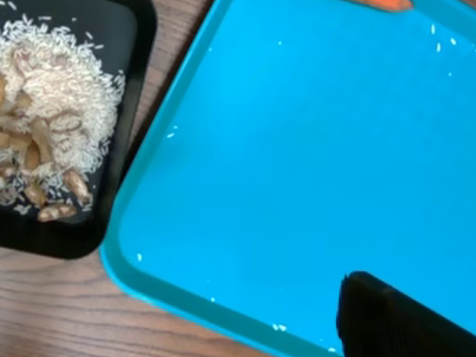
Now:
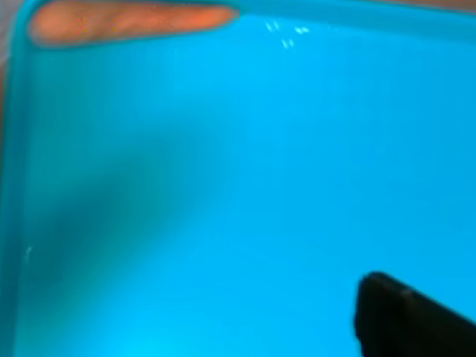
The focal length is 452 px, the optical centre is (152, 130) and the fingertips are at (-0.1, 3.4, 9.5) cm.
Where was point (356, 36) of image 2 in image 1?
out of view
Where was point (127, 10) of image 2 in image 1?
out of view
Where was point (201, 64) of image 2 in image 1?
[366, 38]
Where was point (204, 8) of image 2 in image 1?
out of view
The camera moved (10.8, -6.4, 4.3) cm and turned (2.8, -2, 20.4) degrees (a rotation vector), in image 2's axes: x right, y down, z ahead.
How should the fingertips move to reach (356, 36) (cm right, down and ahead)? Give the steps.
Same point in image 1: out of view, so can't triangulate
Estimated depth ≈ 30.1 cm
Right of the camera = (x - centre x) * depth / focal length = (356 - 152) * 30.1 / 452 = 13.6 cm
Down from the camera = (y - centre y) * depth / focal length = (36 - 130) * 30.1 / 452 = -6.3 cm
Offset = (right, down, depth) - fingertips = (13.6, -6.3, 30.1) - (-0.1, 3.4, 9.5) = (13.7, -9.7, 20.6) cm
Would closing now pinch that exact spot? no
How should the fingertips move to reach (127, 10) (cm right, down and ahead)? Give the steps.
Same point in image 1: out of view, so can't triangulate
Estimated depth ≈ 26.1 cm
Right of the camera = (x - centre x) * depth / focal length = (127 - 152) * 26.1 / 452 = -1.4 cm
Down from the camera = (y - centre y) * depth / focal length = (10 - 130) * 26.1 / 452 = -6.9 cm
Offset = (right, down, depth) - fingertips = (-1.4, -6.9, 26.1) - (-0.1, 3.4, 9.5) = (-1.3, -10.3, 16.6) cm
Would closing now pinch that exact spot? no
